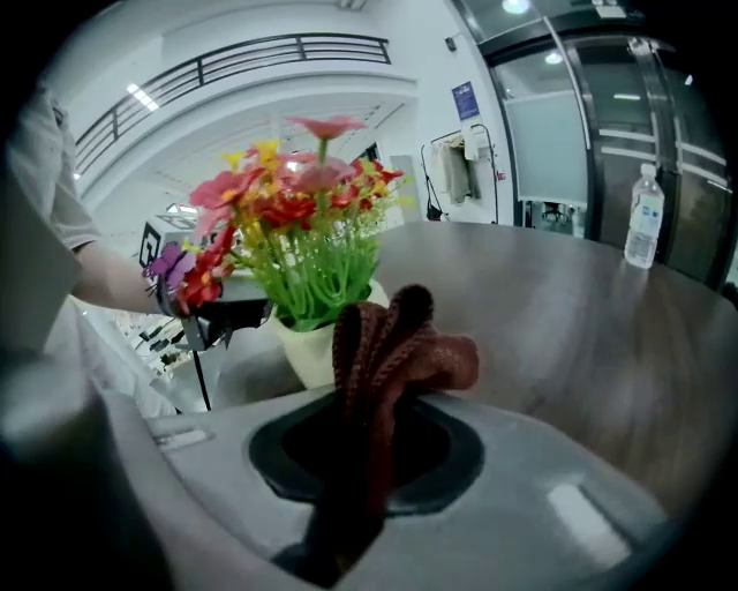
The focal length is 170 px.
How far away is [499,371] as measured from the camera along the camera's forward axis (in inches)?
5.10

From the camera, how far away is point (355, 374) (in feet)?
0.248

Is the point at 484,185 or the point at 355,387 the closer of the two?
the point at 355,387

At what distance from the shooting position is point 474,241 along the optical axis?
16.32 inches

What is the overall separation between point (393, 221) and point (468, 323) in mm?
3256

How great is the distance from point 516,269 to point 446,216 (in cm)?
238.3

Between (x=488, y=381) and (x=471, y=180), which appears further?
(x=471, y=180)

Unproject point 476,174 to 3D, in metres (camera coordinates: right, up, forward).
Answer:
(1.281, 1.468, 1.667)

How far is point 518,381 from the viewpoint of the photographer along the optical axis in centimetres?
11.5

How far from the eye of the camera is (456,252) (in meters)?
0.380

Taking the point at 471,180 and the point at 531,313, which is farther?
the point at 471,180

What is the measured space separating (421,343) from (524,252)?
0.395 m

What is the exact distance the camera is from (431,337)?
79 mm

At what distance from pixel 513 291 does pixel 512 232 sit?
34.1cm

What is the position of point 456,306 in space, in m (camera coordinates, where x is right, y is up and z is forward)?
(0.116, -0.014, 0.224)

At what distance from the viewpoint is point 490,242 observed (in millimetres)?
384

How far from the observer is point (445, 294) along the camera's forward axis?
25.2 cm

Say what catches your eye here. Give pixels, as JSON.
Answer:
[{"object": "clear water bottle", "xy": [644, 231]}, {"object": "bunched red-brown cloth", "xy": [393, 345]}, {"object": "cream flower pot", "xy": [315, 345]}]
